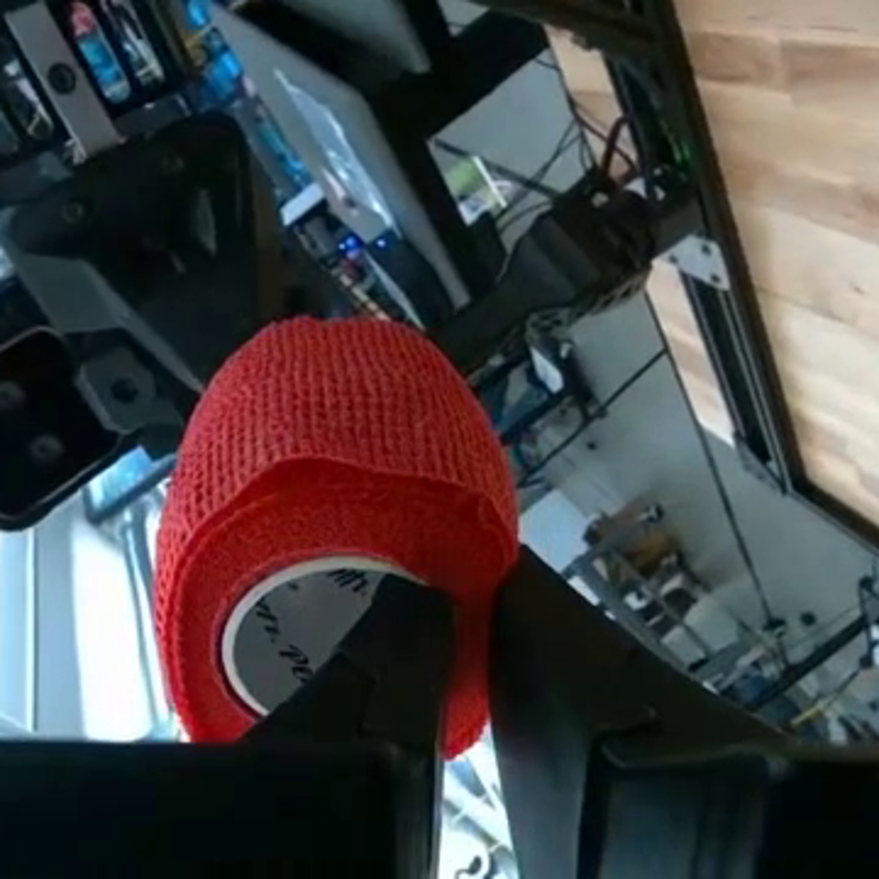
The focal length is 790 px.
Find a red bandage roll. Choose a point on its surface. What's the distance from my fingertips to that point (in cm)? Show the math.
Where the fingertips would meet: at (470, 585), depth ≈ 11.0 cm
Red bandage roll: at (345, 489), depth ≈ 9.7 cm
Ahead = object depth − fingertip depth = 9.7 − 11.0 = -1.3 cm
Right of the fingertips ≈ -1.6 cm
Down from the fingertips ≈ -1.4 cm
Distance = √(ahead² + right² + down²) = √((-1.3)² + (-1.6)² + (-1.4)²) = 2.5 cm
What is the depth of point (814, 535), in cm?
329.8
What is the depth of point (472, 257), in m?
1.02
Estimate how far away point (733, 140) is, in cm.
56.3
